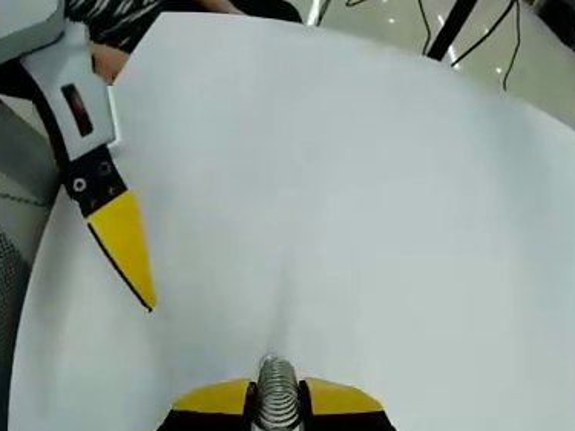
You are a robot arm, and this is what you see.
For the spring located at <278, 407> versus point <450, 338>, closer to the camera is the spring located at <278, 407>.
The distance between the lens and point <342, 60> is 322mm.
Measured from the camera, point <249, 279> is 214mm away.
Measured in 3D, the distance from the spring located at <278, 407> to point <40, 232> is 269mm.
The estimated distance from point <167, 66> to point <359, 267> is 264mm.
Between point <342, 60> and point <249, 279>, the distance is 253mm.
